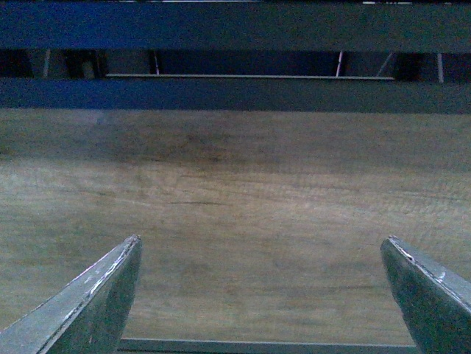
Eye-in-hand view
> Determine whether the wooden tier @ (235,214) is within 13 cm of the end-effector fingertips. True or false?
False.
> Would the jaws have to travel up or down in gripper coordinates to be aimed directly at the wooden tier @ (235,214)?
Down.
